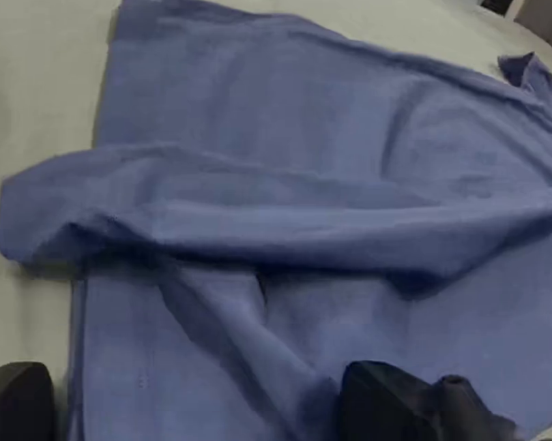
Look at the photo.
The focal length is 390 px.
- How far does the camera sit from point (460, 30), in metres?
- around 0.568m
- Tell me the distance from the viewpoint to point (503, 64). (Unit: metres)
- around 0.451m
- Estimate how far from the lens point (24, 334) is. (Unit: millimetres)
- around 97mm
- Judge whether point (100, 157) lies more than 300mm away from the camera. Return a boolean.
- false
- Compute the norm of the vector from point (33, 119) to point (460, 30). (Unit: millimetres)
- around 661mm
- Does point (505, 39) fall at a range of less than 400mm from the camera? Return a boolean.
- false
